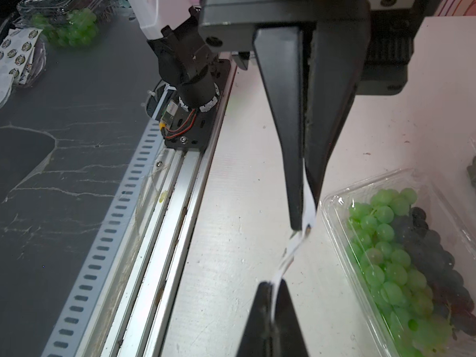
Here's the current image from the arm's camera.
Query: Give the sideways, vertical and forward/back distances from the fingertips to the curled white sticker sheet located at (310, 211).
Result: 0.015 metres to the right; 0.010 metres up; 0.030 metres forward
